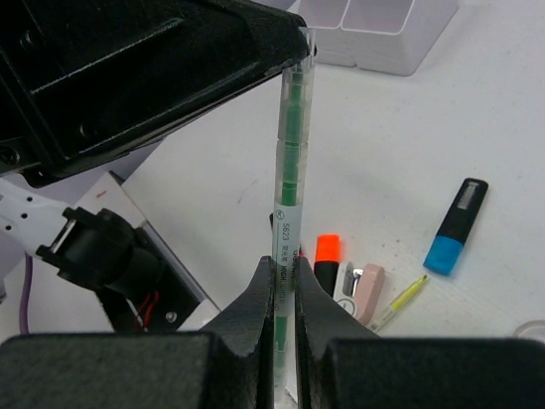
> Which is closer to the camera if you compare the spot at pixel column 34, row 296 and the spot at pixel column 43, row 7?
The spot at pixel column 43, row 7 is closer to the camera.
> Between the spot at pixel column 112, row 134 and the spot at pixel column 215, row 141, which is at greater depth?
The spot at pixel column 215, row 141, I'd say.
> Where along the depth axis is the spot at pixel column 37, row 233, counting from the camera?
The depth is 412 millimetres.
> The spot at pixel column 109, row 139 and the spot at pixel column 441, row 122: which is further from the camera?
The spot at pixel column 441, row 122 is deeper.
